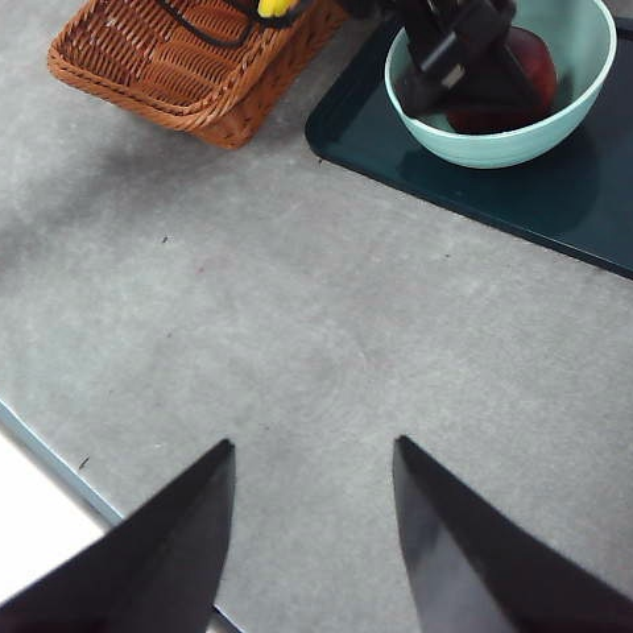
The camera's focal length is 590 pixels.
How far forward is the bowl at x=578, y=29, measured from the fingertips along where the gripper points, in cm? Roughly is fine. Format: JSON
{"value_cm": 25}

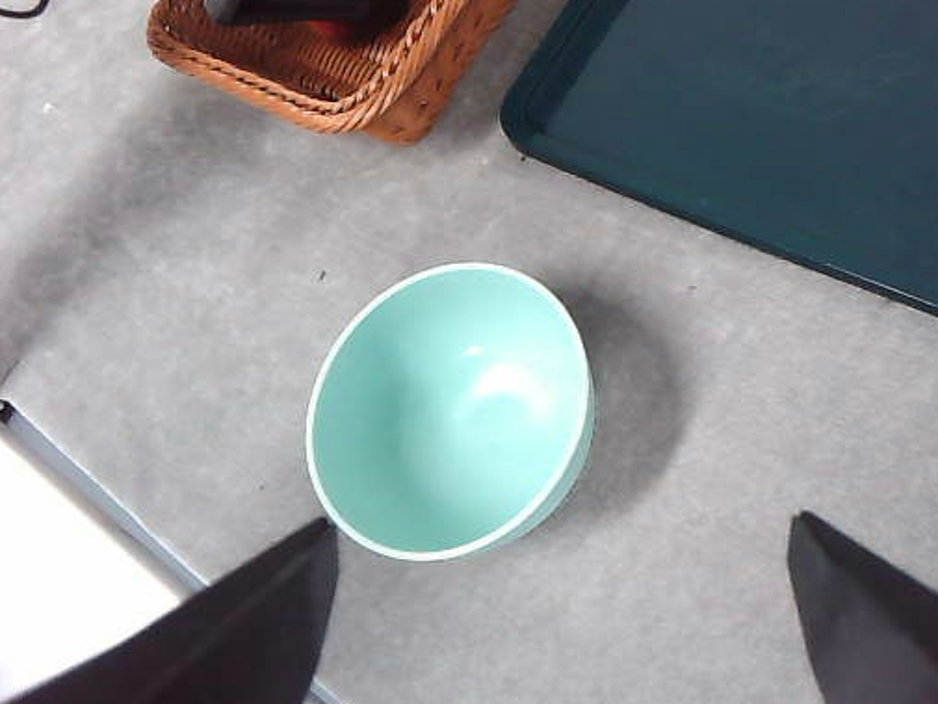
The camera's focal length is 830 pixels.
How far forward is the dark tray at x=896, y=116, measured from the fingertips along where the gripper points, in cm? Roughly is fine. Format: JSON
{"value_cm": 26}

